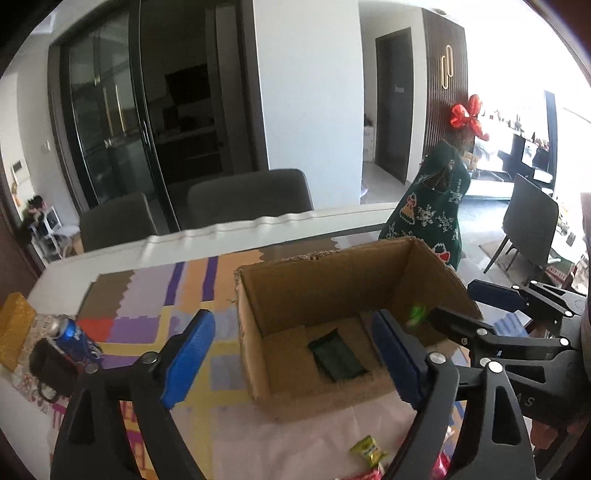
spatial distance the open cardboard box at pixel x=314, y=288 to the dark green packet at pixel x=339, y=360	11.1 cm
the open cardboard box at pixel x=314, y=288 depth from viewpoint	28.4 cm
the surface at x=240, y=89 distance from the surface at x=150, y=360	143.8 cm
the dark green packet at pixel x=339, y=360 depth	28.5 cm
viewer distance to the surface at x=203, y=165	265.4 cm
the surface at x=292, y=190 depth from viewpoint	65.0 cm
line length the surface at x=133, y=147 to the surface at x=383, y=79	332.4 cm
camera depth of the surface at x=150, y=360	7.1 cm
